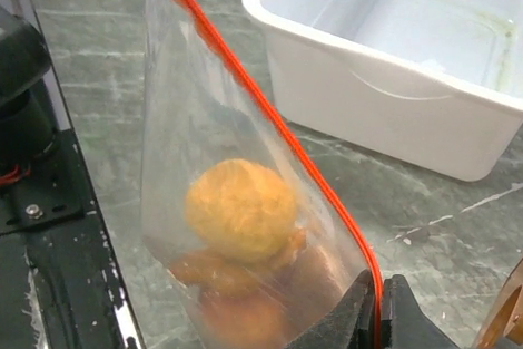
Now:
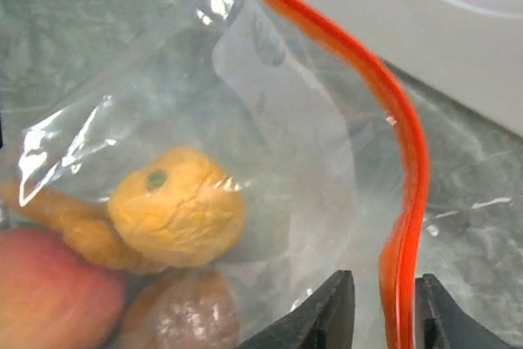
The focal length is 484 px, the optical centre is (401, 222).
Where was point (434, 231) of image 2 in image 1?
[408, 241]
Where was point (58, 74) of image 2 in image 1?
[134, 180]
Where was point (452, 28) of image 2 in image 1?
[397, 112]
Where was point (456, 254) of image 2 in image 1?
[425, 253]
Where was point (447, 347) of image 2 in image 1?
on the gripper
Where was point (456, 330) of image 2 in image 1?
on the gripper
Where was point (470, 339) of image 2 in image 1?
on the gripper
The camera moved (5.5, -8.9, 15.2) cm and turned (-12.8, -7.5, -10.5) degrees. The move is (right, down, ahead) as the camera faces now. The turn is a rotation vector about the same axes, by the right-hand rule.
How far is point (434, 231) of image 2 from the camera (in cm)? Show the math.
Match in image 1: (408, 241)
Lens distortion: small
Corrected for the turn = (408, 241) rotated by (12.8, 7.5, 10.5) degrees = (479, 139)
Shift in y = 139 - 231 = -92 px
Pixels from centre = 139 - 222 = -83 px
Depth = (focal length · move down - pixels from centre · move ahead) / shift = (484 · (-8.9) - (-83) · 15.2) / (-92) = (-4307.6 - (-1261.6)) / (-92) = -3046 / (-92) = 33.1 cm
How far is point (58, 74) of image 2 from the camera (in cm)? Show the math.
Match in image 1: (134, 180)
Lens distortion: small
Corrected for the turn = (134, 180) rotated by (12.8, 7.5, 10.5) degrees = (221, 30)
Shift in x = 221 - 58 = 163 px
Pixels from centre = 221 - 401 = -180 px
Depth = (focal length · move right - pixels from centre · move ahead) / shift = (484 · 5.5 - (-180) · 15.2) / 163 = (2662 - (-2736)) / 163 = 5398 / 163 = 33.1 cm
